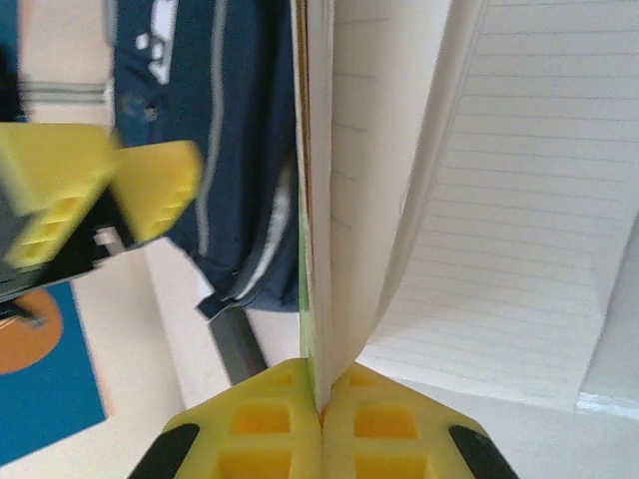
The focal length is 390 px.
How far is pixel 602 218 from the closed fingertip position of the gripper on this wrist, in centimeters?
16.0

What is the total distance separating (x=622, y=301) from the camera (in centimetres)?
17.8

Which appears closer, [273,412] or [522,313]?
[273,412]

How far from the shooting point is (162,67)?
0.381 meters

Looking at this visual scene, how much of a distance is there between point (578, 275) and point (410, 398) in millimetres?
162

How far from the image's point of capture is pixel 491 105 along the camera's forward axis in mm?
205

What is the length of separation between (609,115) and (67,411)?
2.881 feet

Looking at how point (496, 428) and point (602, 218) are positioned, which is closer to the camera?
point (602, 218)

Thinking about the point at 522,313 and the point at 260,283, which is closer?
the point at 522,313

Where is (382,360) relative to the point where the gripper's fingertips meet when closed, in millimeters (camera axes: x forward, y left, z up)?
(213, -50, -61)

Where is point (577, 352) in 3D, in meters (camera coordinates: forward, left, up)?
(0.197, -0.132, -0.058)

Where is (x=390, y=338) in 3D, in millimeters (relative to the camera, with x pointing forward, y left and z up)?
(296, -55, -75)

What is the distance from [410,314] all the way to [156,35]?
35.1cm

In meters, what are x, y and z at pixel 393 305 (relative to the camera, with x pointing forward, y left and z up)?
(0.287, -0.056, -0.048)

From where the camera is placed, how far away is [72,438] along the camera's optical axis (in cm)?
70.9

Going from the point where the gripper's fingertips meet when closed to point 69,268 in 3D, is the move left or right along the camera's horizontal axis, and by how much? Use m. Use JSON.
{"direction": "left", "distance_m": 0.131}

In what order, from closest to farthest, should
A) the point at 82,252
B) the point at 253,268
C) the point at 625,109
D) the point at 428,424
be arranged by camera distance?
the point at 428,424
the point at 625,109
the point at 82,252
the point at 253,268

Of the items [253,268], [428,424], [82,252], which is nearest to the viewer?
[428,424]

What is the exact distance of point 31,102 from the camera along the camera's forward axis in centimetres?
74.9

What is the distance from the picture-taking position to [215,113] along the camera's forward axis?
0.309m

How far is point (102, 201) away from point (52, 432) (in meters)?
0.688

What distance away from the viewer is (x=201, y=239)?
37.3 cm

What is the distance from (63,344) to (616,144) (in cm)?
85.3

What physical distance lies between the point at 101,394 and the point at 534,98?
847 mm

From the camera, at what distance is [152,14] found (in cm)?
38.1

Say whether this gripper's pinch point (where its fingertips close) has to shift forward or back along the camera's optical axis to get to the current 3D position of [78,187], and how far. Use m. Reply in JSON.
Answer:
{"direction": "forward", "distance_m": 0.052}

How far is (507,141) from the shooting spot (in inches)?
7.97
